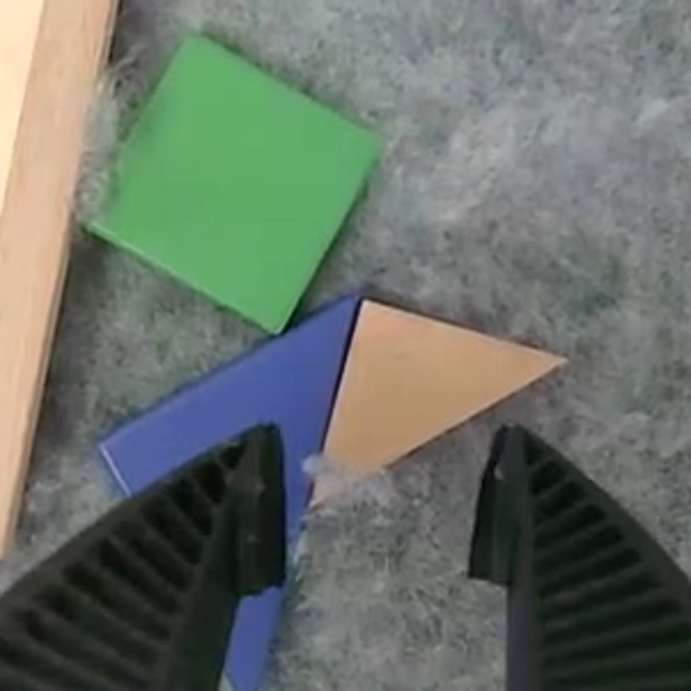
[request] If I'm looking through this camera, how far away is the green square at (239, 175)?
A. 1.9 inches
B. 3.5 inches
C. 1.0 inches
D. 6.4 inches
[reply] D
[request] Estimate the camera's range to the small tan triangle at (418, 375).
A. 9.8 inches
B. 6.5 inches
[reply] B
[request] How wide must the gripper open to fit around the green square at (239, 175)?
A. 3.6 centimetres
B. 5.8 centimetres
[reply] A
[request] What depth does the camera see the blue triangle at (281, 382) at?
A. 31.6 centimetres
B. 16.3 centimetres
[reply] B
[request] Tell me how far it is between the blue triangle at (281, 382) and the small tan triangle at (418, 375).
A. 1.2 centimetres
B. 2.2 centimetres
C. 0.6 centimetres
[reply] B
